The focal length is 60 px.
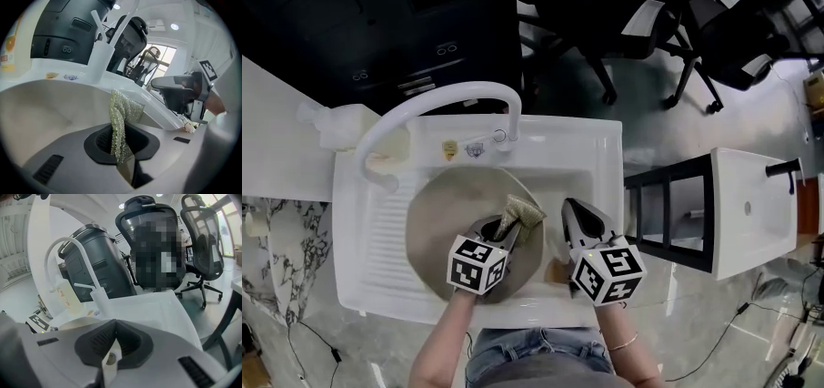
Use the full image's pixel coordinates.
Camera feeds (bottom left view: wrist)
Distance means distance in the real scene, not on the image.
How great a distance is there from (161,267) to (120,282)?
0.331 metres

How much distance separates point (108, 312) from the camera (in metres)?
0.243

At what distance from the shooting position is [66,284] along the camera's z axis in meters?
0.307

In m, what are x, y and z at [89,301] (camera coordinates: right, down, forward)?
(-0.299, 0.098, 0.576)

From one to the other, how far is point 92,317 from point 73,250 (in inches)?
21.80

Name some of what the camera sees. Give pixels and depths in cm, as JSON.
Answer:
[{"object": "dark bin", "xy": [95, 265], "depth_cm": 44.4}]

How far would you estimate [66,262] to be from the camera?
1.603 feet

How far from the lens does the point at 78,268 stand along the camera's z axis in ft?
1.538

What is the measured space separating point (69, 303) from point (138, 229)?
26.96 inches

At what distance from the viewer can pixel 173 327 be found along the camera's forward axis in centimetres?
11.4

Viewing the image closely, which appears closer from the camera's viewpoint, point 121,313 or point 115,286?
point 121,313

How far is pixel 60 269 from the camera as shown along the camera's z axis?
2.221 feet

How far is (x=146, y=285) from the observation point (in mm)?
551

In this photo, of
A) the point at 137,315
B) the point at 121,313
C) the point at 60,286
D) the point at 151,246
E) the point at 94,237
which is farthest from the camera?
the point at 151,246

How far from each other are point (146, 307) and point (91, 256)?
0.482 meters

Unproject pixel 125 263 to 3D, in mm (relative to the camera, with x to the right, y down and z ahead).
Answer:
(55, -321, 726)

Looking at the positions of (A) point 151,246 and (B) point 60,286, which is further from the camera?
(A) point 151,246

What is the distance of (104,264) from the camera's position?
44.5 centimetres
